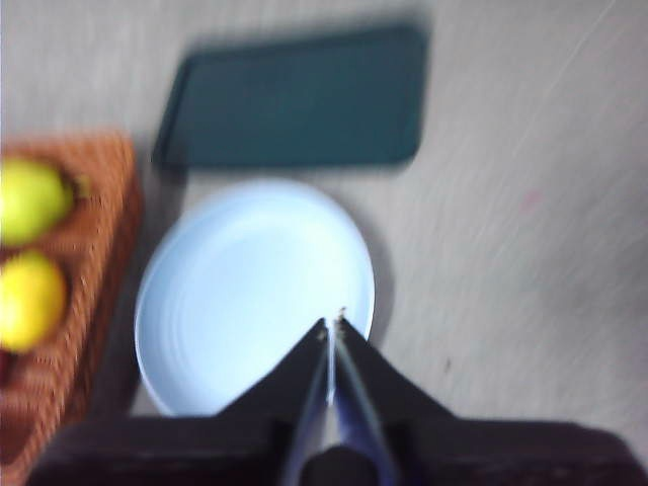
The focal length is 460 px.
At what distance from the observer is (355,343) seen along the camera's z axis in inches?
4.38

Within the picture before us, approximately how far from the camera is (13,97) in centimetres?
57.2

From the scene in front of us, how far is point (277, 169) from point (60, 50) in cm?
38.1

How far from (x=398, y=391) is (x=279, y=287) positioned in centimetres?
28.5

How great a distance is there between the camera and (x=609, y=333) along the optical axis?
0.283 m

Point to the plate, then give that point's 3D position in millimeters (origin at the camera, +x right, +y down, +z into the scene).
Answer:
[249, 294], at (-68, 43, 374)

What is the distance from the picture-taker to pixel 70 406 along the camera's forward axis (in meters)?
0.330

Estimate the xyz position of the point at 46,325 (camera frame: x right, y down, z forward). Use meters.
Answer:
(-0.247, 0.073, 0.396)

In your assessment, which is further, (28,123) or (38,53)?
(38,53)

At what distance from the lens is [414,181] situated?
14.12 inches

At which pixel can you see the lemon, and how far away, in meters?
[31, 300], 0.389 meters

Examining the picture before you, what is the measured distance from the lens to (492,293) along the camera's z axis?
313 mm

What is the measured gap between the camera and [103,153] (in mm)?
419

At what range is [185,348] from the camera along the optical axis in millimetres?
365

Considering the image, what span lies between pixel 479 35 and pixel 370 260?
0.687 feet

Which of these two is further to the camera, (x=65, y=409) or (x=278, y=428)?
(x=65, y=409)

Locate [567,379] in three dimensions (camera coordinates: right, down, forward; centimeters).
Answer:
(14.5, 8.5, 28.2)

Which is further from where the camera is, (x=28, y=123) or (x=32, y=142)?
(x=28, y=123)
